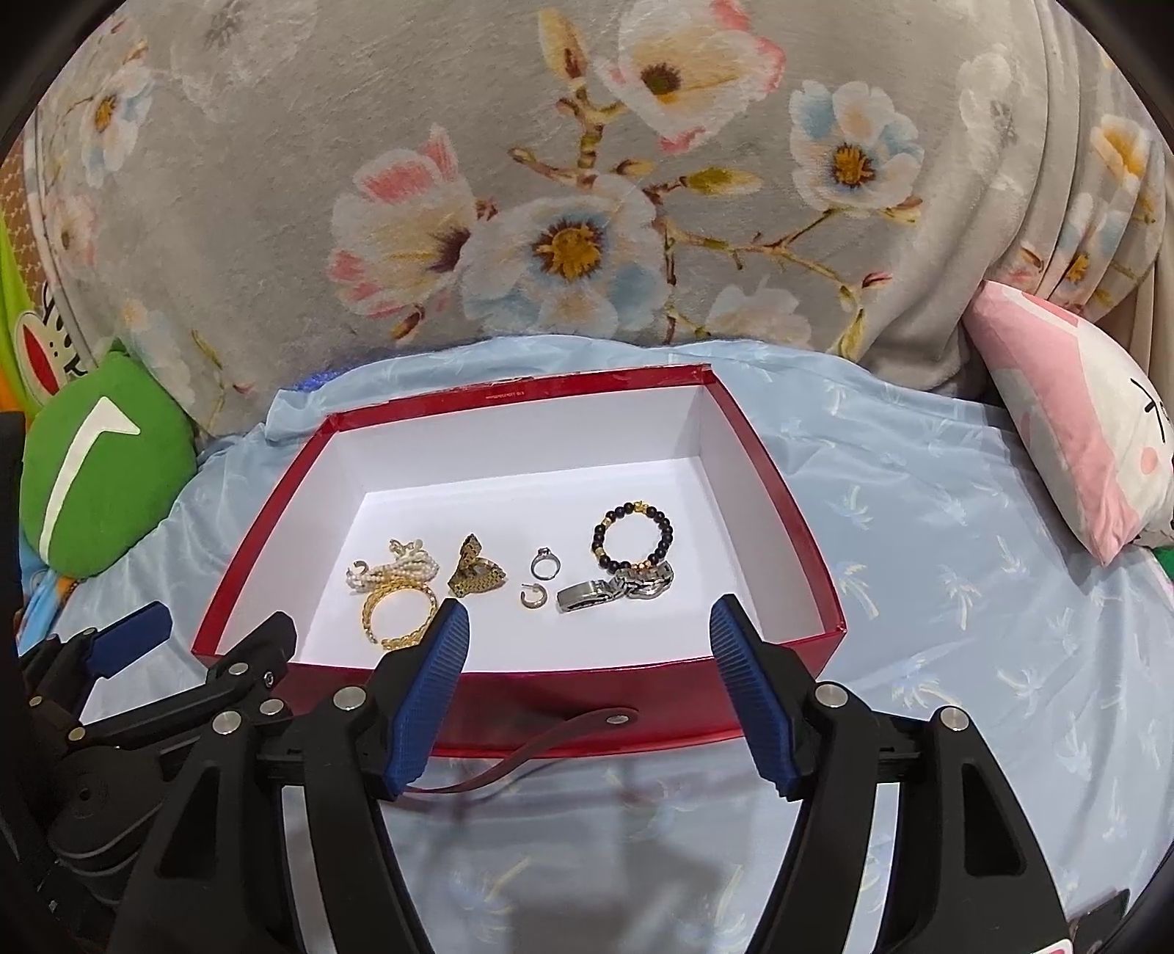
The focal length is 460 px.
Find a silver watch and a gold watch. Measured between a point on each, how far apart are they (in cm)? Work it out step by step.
Silver watch: at (617, 591), depth ≈ 28.9 cm
Gold watch: at (475, 573), depth ≈ 30.9 cm
Gap across the image ≈ 9.8 cm
Depth gap = 30.9 - 28.9 = 2.0 cm
Distance = sqrt(gap across the image^2 + depth gap^2) = sqrt(9.8^2 + 2.0^2) = 10.0 cm
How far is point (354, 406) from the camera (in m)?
0.468
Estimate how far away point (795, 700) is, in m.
0.073
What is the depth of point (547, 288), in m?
0.440
